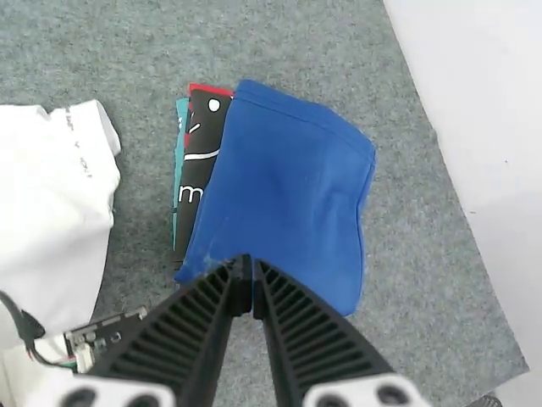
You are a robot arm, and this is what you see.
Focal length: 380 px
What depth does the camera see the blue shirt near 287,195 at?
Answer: 0.305m
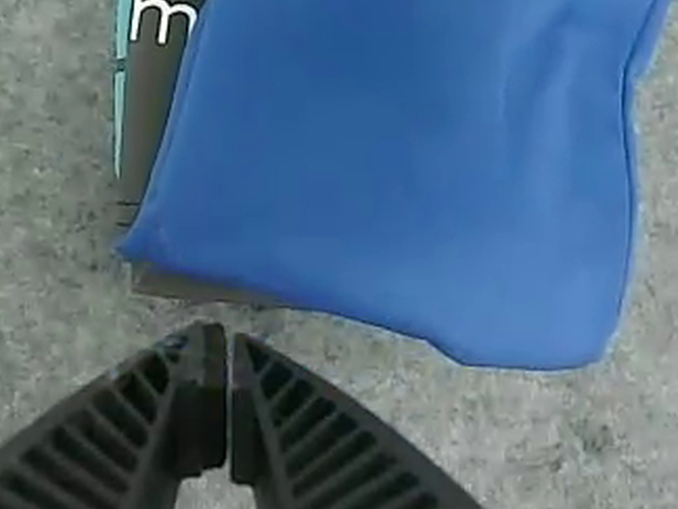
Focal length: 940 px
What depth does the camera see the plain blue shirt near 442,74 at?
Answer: 0.264m
